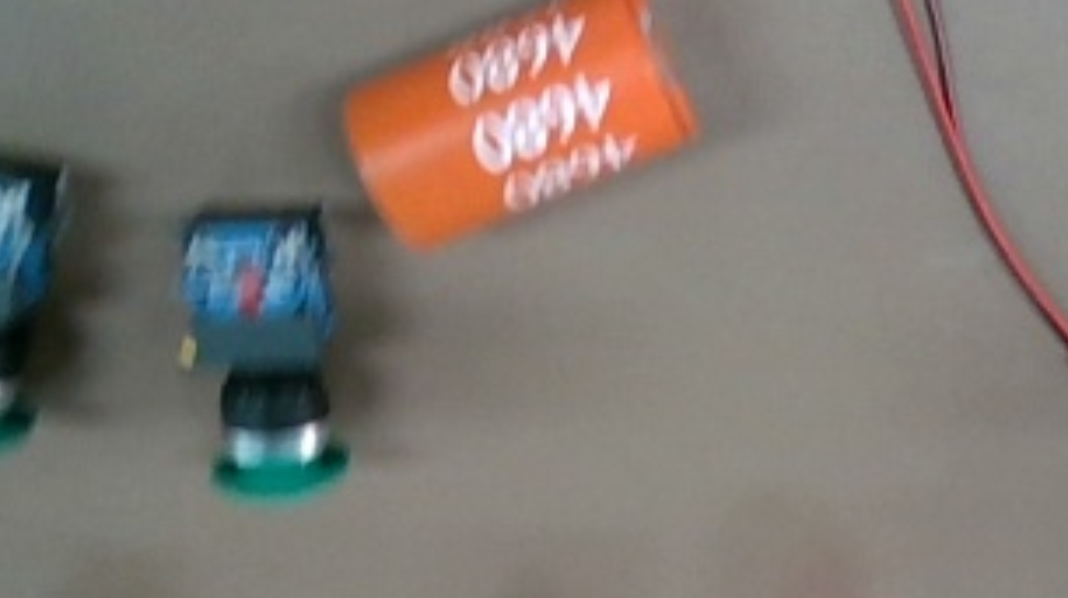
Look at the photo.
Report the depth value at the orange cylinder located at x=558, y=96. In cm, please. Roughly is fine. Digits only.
33
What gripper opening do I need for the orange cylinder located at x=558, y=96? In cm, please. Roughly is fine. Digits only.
4
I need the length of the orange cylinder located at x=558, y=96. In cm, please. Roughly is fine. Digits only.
8
